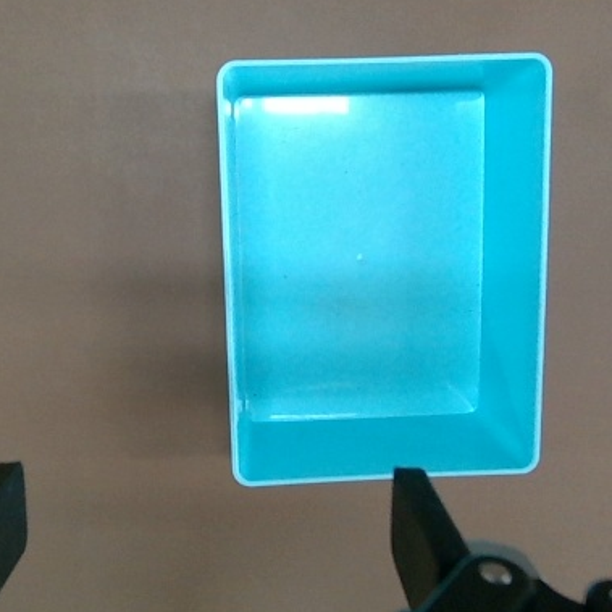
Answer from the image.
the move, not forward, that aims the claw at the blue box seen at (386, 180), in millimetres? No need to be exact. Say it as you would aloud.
right by one hundred thirty millimetres / up by eighty-one millimetres

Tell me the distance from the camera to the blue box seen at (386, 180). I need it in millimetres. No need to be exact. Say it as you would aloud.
five hundred fifty-three millimetres

